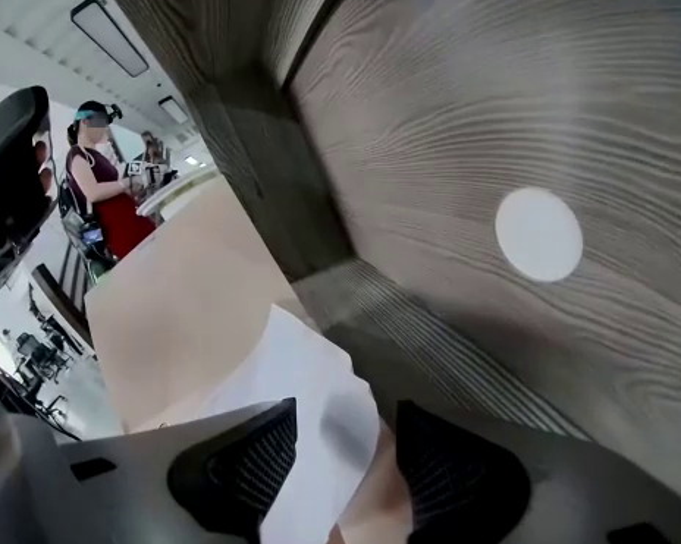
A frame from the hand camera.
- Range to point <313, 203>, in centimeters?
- Around 33.0 centimeters.
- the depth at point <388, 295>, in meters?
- The camera is 0.256 meters from point <388, 295>.
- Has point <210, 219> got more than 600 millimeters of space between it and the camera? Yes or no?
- No
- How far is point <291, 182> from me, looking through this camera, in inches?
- Close to 12.3 inches.
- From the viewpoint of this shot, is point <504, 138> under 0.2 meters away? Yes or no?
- Yes
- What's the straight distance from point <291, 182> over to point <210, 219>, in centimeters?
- 12.4 centimeters or so.
